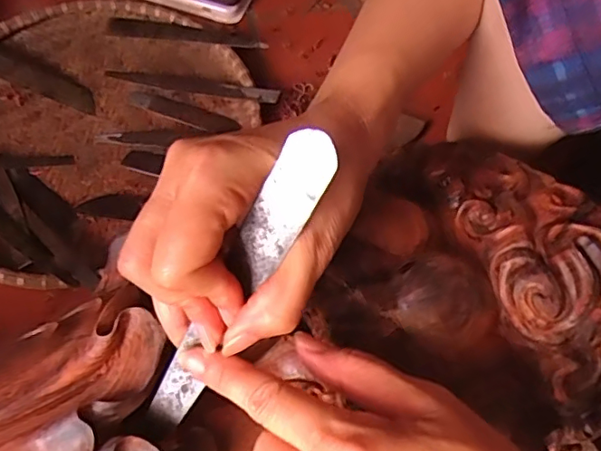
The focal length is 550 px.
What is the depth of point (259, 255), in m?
0.224
